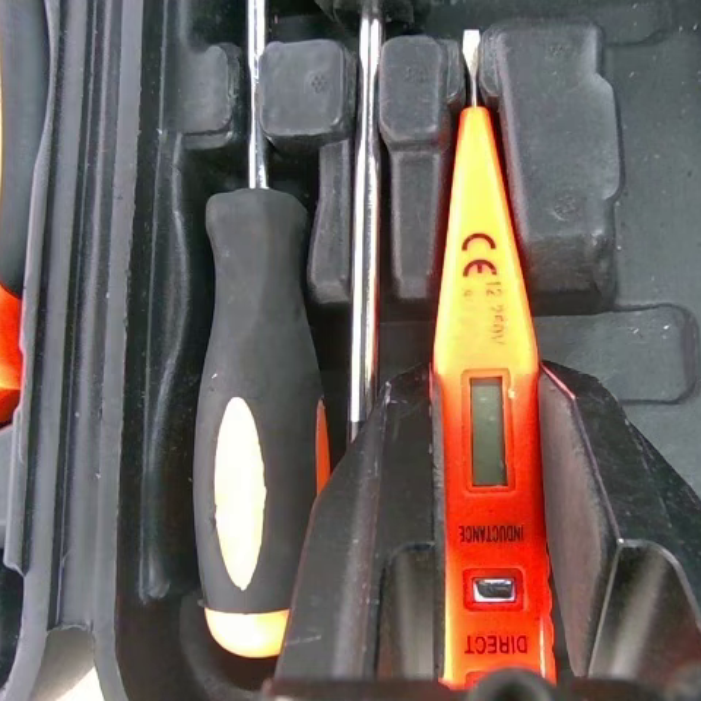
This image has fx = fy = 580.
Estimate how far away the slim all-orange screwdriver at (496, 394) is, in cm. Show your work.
True size ≈ 1.6 cm
Endpoints: (437, 396), (536, 393)
Size in the image = √((536 - 437)² + (396 - 393)²) = 99 px
Distance from the camera = focal length · true size / size in the image = 580 · 1.6 / 99 = 9.4 cm
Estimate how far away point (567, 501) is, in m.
0.073
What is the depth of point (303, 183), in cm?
11.2
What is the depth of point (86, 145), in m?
0.102
